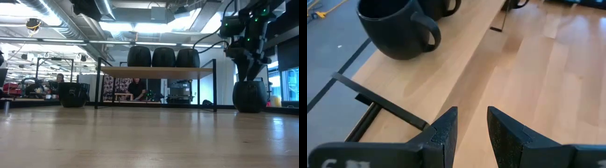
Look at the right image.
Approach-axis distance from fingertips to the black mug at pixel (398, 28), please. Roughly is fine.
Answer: 5 inches.
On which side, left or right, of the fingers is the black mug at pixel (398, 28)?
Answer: Left.
